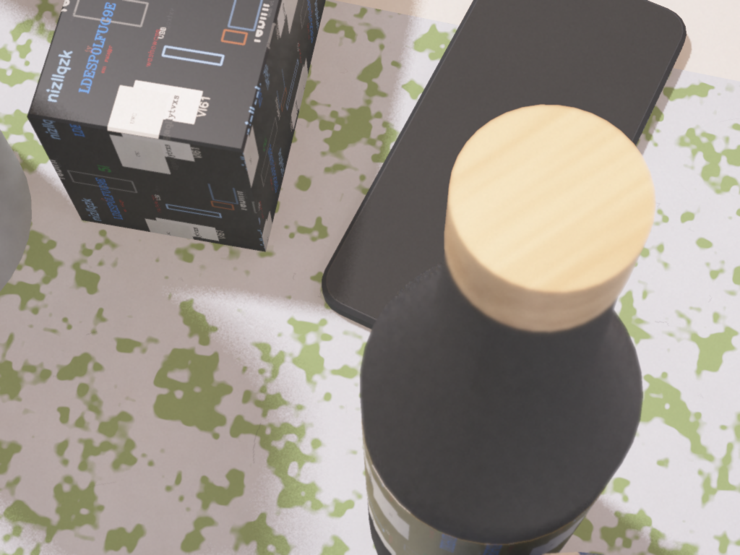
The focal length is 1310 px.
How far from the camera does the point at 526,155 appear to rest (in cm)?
19.3

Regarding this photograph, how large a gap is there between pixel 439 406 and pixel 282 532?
0.565 ft

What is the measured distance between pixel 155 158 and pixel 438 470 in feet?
0.54

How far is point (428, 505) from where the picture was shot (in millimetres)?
271

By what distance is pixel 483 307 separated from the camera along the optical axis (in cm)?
20.0

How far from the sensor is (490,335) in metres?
0.21

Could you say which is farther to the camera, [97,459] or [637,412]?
[97,459]

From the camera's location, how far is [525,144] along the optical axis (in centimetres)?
19.4

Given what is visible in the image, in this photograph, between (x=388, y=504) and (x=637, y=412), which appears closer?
(x=637, y=412)

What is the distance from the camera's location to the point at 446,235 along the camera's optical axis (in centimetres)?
20.0

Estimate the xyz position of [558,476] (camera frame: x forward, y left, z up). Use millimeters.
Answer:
(256, -37, -39)

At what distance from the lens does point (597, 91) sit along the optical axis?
450mm

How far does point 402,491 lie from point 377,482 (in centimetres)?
2.4

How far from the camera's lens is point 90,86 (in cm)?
37.8

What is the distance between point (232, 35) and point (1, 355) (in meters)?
0.13

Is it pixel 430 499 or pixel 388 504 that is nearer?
pixel 430 499

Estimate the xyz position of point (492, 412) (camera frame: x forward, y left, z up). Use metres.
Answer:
(0.238, -0.022, -0.025)
